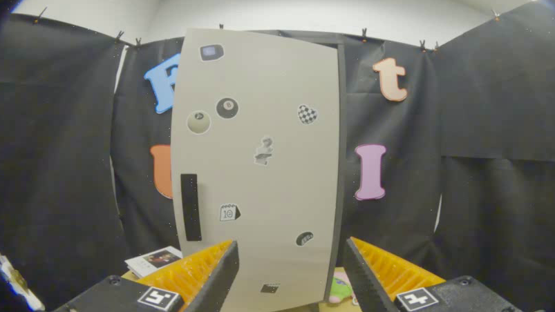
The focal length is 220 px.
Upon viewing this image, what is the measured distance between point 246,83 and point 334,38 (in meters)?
0.958

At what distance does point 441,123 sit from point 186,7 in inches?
76.76

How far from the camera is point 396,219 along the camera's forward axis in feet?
3.216

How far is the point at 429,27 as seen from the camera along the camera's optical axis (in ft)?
3.170

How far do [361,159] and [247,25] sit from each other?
1121 millimetres

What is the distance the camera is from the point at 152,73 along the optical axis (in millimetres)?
1004

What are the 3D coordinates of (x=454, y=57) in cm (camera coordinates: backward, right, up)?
(-74.1, 89.5, 58.1)

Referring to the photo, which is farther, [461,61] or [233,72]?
[461,61]

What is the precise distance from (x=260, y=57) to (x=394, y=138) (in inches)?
33.34

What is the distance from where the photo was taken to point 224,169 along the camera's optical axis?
38.7 centimetres

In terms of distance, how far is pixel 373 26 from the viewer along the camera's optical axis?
1.036 m

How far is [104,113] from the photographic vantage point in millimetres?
893

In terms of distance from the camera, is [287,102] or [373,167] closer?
[287,102]

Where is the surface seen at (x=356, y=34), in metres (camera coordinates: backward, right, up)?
(-1.043, 0.451, 0.808)

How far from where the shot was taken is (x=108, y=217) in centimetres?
89.6

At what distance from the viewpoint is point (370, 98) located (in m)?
1.015

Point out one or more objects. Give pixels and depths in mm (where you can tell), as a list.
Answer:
- dark vertical handle (189,206)
- shoe cabinet (260,174): 413 mm

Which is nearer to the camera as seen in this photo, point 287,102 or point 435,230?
point 287,102
